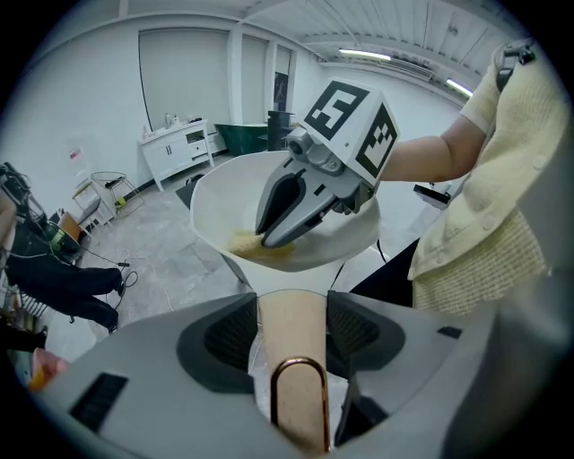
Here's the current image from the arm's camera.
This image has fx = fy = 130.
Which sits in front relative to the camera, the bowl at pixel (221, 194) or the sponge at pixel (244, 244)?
The sponge

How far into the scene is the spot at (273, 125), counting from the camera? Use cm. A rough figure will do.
45cm

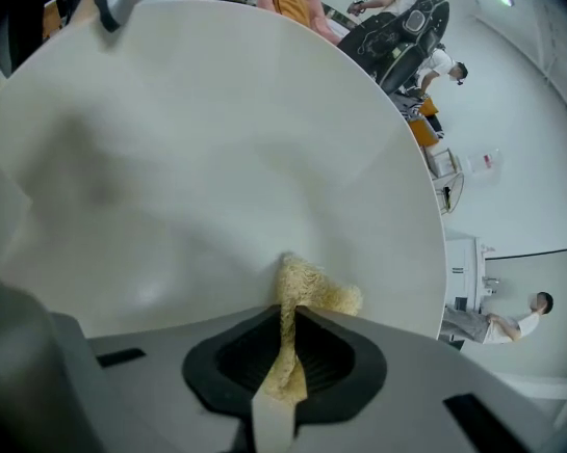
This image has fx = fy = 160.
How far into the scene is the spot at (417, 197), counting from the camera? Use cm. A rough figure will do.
10cm

